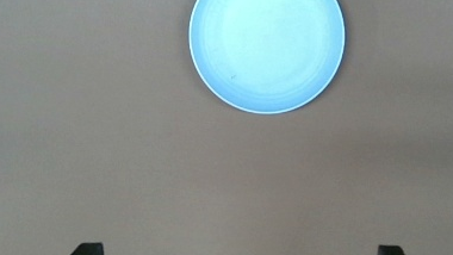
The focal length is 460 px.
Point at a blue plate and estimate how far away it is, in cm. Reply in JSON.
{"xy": [267, 30], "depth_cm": 60.6}
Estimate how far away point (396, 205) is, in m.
0.652
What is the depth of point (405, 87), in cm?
62.0
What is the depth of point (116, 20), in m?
0.618
